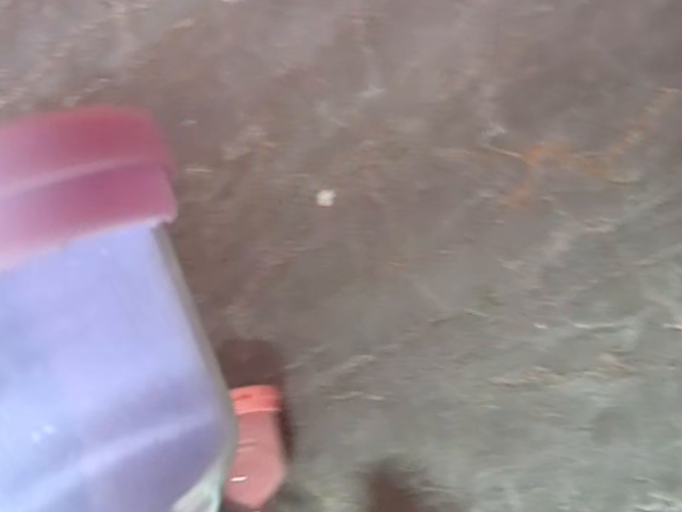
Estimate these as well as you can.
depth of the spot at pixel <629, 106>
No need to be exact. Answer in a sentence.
In this image, the depth of the spot at pixel <629, 106> is roughly 28 centimeters.
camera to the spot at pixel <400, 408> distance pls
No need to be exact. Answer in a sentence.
From the lens, the spot at pixel <400, 408> is about 29 centimeters away.
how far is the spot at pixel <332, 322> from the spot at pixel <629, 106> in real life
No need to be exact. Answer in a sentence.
From the spot at pixel <629, 106> to the spot at pixel <332, 322> it is 15 centimeters.
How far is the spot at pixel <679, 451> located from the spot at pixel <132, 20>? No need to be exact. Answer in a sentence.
The real-world distance between the spot at pixel <679, 451> and the spot at pixel <132, 20> is approximately 35 centimeters.
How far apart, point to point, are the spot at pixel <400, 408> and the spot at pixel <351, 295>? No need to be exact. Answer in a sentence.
The spot at pixel <351, 295> lies at a distance from the spot at pixel <400, 408> of about 5 centimeters.
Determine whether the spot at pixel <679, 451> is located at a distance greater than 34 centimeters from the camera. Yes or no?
No
